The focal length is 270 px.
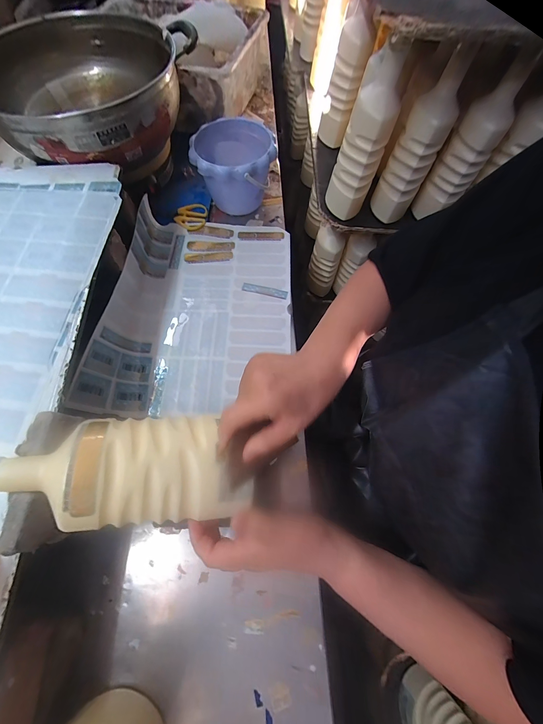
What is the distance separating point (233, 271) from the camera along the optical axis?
0.519 m

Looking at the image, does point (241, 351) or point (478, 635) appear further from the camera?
point (241, 351)

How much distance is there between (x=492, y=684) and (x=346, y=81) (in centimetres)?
87.1

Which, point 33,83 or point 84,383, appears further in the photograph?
point 33,83

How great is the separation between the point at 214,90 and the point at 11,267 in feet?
1.736

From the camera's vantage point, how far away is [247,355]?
17.75 inches

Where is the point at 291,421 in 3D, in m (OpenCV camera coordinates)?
(0.019, 0.056, 0.251)

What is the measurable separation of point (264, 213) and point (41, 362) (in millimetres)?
492

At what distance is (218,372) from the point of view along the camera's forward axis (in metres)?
0.440

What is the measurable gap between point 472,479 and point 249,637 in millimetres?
310

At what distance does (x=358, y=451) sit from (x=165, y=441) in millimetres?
243

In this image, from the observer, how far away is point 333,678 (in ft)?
1.943

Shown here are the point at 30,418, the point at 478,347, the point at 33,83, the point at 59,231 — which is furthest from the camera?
the point at 33,83

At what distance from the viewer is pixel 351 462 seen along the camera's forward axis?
363mm

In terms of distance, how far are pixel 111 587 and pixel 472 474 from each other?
1.407ft

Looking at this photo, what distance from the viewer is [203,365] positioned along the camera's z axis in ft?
1.450

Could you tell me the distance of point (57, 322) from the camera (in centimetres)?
32.7

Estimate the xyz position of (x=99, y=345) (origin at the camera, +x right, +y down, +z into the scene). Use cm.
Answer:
(-25.6, -2.5, 40.2)

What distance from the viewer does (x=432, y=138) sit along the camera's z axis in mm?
410

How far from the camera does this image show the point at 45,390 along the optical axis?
0.300m

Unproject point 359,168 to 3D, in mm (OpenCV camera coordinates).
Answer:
(146, -320, 445)

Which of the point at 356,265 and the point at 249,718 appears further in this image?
the point at 356,265

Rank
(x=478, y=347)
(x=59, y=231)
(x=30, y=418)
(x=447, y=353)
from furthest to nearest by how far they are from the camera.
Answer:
(x=59, y=231) > (x=30, y=418) > (x=447, y=353) > (x=478, y=347)
